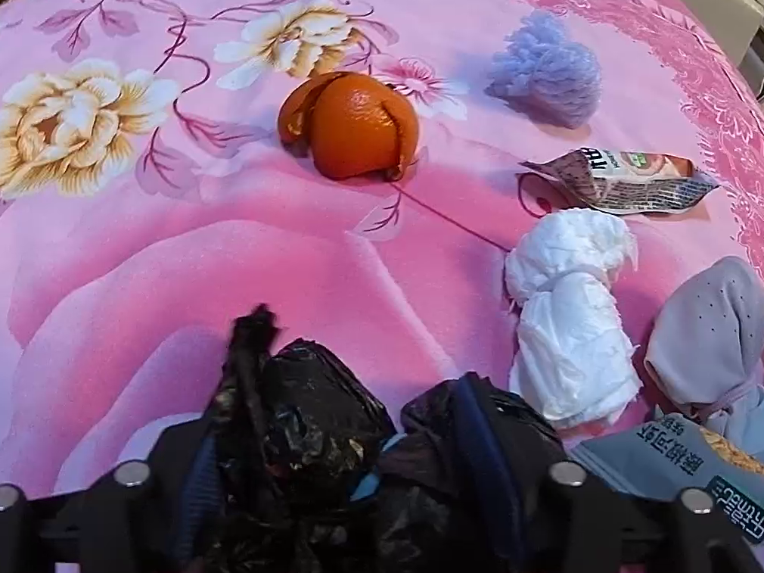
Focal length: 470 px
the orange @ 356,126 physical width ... 2.4 inches
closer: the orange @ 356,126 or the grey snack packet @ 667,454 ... The grey snack packet
